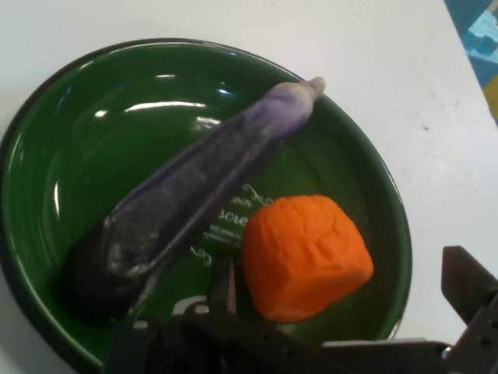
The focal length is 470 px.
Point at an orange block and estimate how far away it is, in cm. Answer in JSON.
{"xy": [306, 257], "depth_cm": 22.0}
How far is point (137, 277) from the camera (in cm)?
21.0
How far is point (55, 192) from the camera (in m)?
0.24
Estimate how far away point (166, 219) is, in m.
0.23
